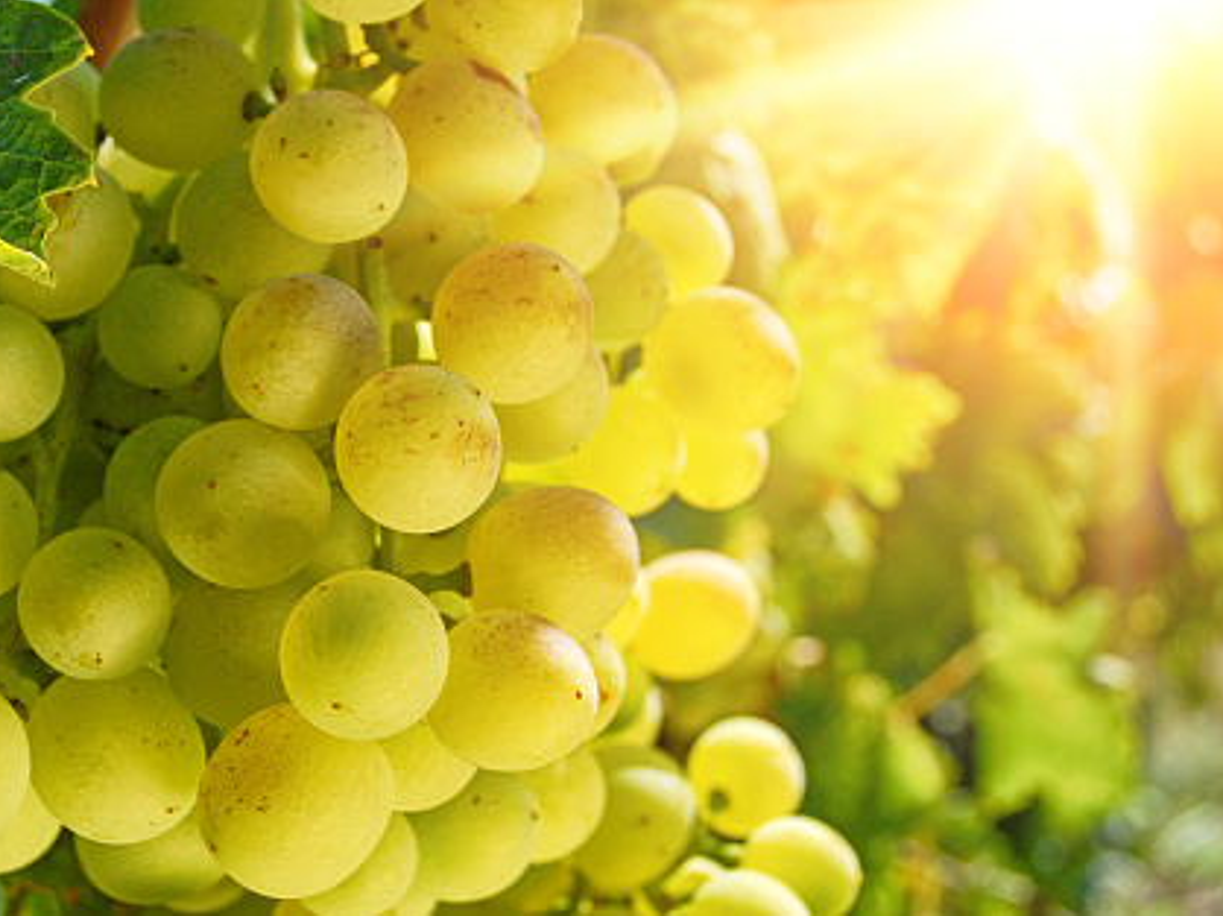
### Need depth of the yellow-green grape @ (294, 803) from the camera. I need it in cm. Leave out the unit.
18.4

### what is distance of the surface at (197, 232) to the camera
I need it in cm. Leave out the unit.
20.6

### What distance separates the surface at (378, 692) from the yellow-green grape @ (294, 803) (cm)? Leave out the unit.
1.4

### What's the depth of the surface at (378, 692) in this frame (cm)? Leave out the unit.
18.0

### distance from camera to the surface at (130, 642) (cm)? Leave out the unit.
19.0

